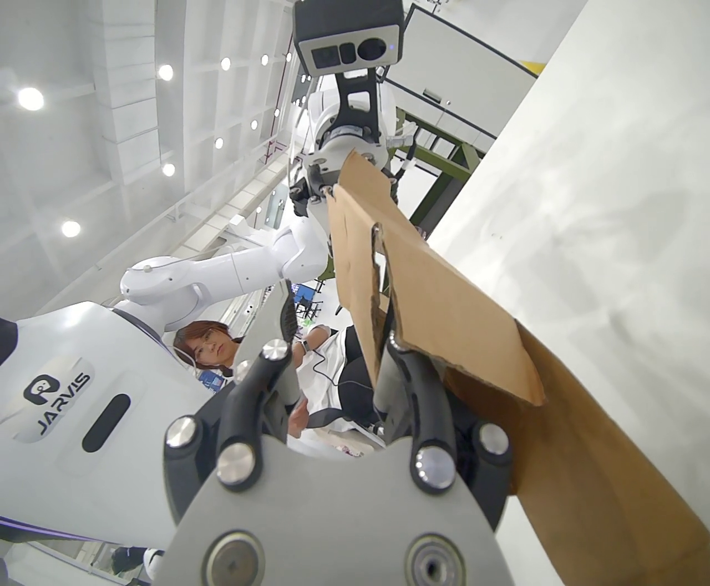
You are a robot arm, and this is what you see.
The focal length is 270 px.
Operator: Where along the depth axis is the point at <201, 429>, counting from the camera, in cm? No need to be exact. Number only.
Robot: 7
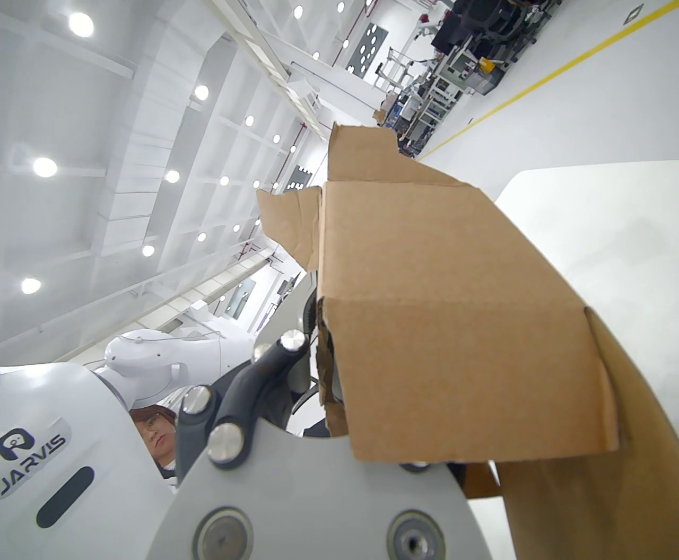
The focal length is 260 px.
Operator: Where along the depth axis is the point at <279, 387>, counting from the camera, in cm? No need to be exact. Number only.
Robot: 8
